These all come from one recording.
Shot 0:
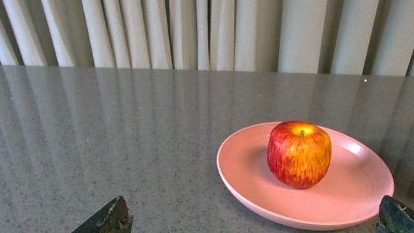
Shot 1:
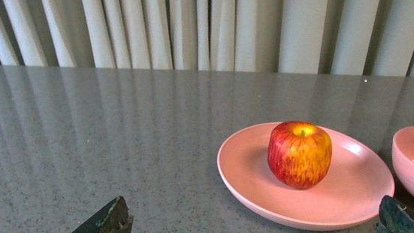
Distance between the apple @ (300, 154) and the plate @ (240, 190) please That's roughly 7.4 centimeters.
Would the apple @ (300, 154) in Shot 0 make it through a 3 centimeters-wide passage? No
